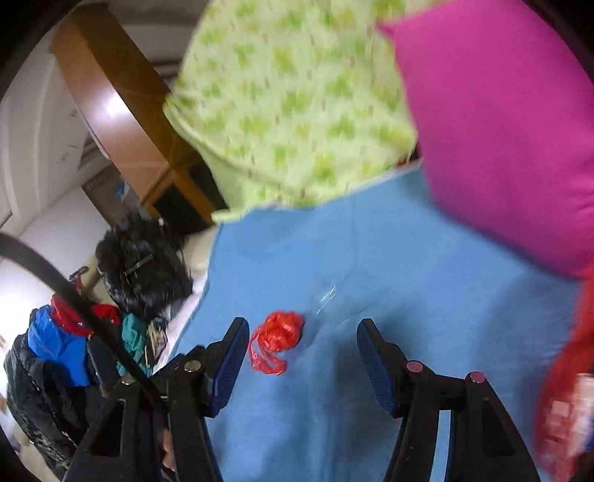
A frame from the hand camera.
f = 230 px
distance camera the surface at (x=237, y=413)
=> 29.9cm
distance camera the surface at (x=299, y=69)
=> 65.2cm
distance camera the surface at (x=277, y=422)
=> 25.5cm
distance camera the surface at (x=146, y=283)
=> 71.5cm
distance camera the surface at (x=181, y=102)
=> 81.5cm
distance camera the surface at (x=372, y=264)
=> 37.8cm
